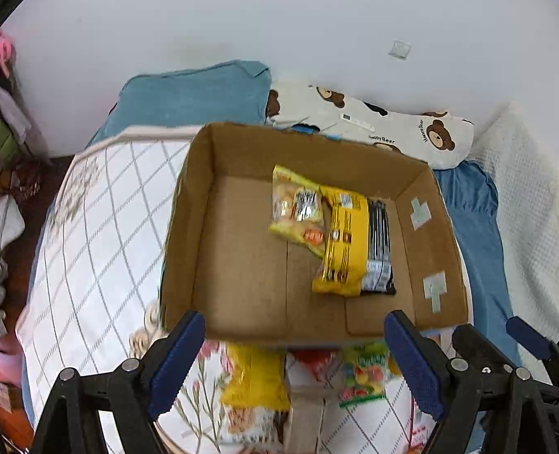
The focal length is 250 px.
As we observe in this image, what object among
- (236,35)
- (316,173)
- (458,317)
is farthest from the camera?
(236,35)

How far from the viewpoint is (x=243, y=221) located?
0.351m

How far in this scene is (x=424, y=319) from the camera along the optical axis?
0.976 feet

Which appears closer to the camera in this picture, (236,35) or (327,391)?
(327,391)

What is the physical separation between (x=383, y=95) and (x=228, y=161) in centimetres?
98.5

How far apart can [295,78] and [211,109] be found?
39.7cm

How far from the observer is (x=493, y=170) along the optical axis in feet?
2.996

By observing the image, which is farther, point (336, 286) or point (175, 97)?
point (175, 97)

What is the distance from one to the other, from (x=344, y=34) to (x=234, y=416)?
1175mm

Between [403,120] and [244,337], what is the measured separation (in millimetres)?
1080

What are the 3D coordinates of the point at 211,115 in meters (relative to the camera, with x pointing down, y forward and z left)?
(-0.439, 0.906, 0.271)

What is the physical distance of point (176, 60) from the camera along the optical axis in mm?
905

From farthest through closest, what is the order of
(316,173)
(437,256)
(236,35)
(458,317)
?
(236,35)
(316,173)
(437,256)
(458,317)

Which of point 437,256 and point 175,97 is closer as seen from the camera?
point 437,256

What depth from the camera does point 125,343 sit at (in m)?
0.259

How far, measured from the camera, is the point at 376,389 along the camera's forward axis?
274mm

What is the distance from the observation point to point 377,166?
351 millimetres

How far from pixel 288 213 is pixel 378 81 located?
966 millimetres

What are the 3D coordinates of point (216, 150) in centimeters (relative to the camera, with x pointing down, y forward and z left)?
(-10.7, 33.4, 8.8)

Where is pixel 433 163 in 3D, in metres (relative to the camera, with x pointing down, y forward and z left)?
(-0.282, 0.923, -0.659)

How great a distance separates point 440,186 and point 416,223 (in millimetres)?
768

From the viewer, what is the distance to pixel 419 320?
1.006ft

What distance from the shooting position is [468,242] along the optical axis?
0.806 meters
